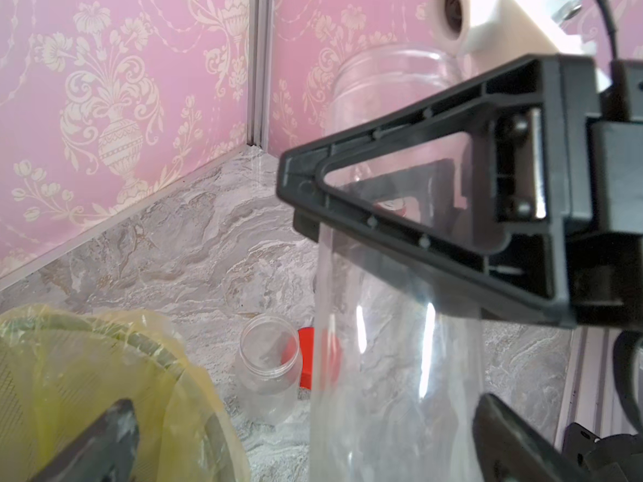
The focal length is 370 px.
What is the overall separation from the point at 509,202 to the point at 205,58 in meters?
0.699

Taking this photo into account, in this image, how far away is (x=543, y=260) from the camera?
0.089 m

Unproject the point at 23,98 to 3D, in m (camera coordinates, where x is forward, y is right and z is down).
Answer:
(0.452, -0.393, -0.176)

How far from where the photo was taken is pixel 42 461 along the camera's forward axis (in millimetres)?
287

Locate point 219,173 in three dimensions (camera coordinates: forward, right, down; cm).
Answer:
(76.6, -21.8, -13.7)

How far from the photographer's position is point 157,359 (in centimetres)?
21.3

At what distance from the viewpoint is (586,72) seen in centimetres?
9.5

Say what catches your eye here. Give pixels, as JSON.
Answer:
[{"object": "tall clear plastic jar", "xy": [388, 366]}]

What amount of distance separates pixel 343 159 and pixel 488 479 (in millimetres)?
85

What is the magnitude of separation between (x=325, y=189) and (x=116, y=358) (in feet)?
0.624

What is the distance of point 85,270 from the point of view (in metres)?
0.563

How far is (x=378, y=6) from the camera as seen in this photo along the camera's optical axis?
1.915 feet

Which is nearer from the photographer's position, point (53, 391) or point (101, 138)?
point (53, 391)

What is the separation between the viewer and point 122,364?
22.6cm

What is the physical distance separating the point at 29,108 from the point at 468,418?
599 millimetres

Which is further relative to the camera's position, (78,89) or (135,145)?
(135,145)

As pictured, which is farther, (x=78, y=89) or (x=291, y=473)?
(x=78, y=89)

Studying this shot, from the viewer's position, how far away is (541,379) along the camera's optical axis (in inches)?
21.87
